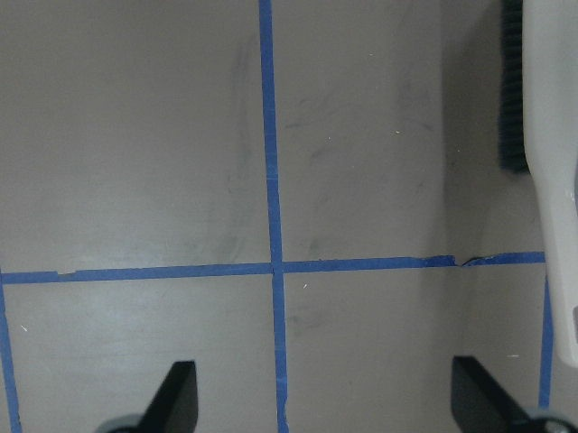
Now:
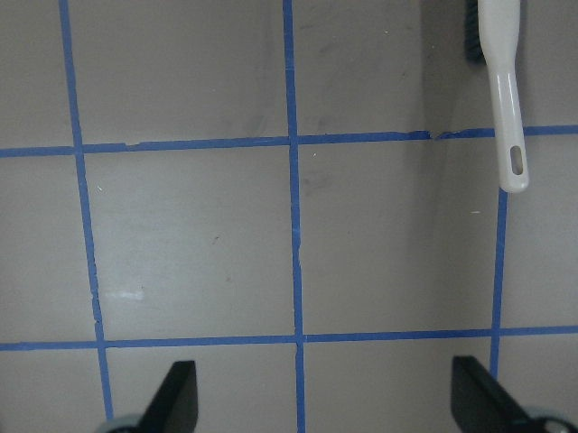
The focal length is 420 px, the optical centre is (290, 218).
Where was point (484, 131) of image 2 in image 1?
[524, 256]
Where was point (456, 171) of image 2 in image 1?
[488, 306]
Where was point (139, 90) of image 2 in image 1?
[74, 205]
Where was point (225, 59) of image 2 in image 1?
[187, 165]
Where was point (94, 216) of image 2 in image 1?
[17, 364]
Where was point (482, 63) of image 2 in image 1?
[525, 174]
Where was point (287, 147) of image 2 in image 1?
[270, 276]
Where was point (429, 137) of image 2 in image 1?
[453, 264]
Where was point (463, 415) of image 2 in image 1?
on the gripper
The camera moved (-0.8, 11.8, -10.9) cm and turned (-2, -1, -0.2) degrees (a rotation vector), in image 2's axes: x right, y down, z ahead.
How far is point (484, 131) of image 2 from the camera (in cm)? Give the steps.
Same point in image 1: (524, 256)
Lens distortion: small
Without the rotation = (524, 256) rotated by (2, 1, 0.2) degrees = (533, 242)
Shift in y = 242 − 131 = 111 px
Pixels from centre = 242 − 218 = 24 px
Depth = (focal length × move down − pixels from centre × move ahead) / shift = (420 × 11.8 − 24 × (-10.9)) / 111 = (4956 − (-261.6)) / 111 = 5217.6 / 111 = 47.0 cm
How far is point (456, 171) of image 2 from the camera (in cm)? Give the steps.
Same point in image 1: (488, 306)
Lens distortion: small
Without the rotation = (488, 306) rotated by (2, 1, 0.2) degrees = (495, 292)
Shift in y = 292 − 171 = 121 px
Pixels from centre = 292 − 218 = 74 px
Depth = (focal length × move down − pixels from centre × move ahead) / shift = (420 × 11.8 − 74 × (-10.9)) / 121 = (4956 − (-806.6)) / 121 = 5762.6 / 121 = 47.6 cm
